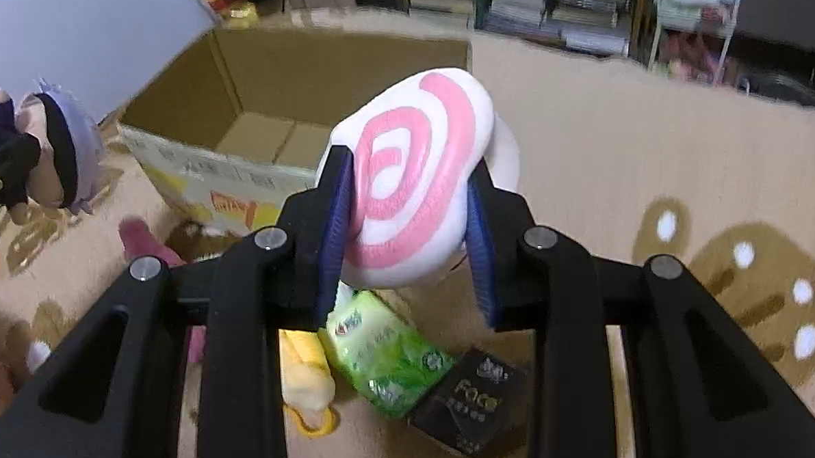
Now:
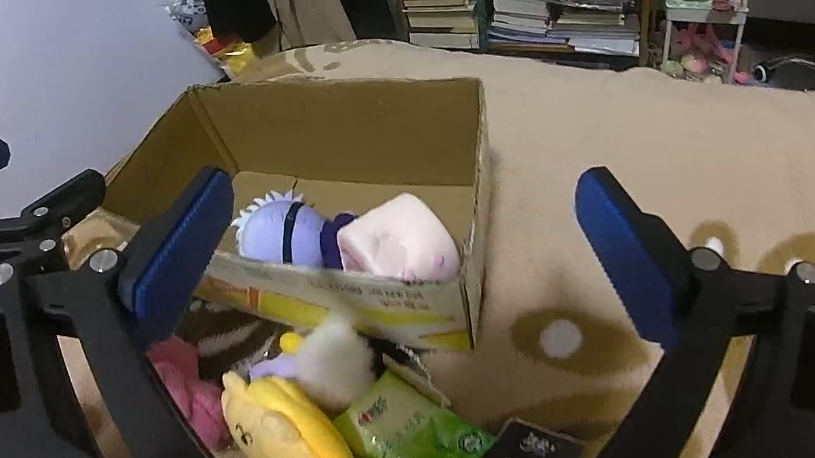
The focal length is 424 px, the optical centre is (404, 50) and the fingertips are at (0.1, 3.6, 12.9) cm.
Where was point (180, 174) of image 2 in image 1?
[194, 108]
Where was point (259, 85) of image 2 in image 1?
[275, 30]
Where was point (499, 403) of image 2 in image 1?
[461, 328]
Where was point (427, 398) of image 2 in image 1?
[397, 315]
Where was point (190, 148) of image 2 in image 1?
[204, 85]
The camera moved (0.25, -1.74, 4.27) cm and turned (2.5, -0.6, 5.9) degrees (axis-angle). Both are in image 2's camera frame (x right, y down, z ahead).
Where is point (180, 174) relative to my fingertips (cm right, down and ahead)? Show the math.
Same point in image 1: (194, 108)
Lens distortion: too large to triangulate
Depth: about 30.6 cm
Right of the camera: about -18.6 cm
Down from the camera: about 10.3 cm
Offset = (right, down, depth) - fingertips = (-18.6, 10.3, 30.6) - (0.1, 3.6, 12.9) = (-18.7, 6.7, 17.7) cm
Between the fingers? no
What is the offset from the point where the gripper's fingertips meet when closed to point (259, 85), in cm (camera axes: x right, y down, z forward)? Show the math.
Same point in image 1: (275, 30)
Lens distortion: too large to triangulate
Depth: about 31.2 cm
Right of the camera: about -11.2 cm
Down from the camera: about 2.7 cm
Offset = (right, down, depth) - fingertips = (-11.2, 2.7, 31.2) - (0.1, 3.6, 12.9) = (-11.3, -0.9, 18.3) cm
Between the fingers? no
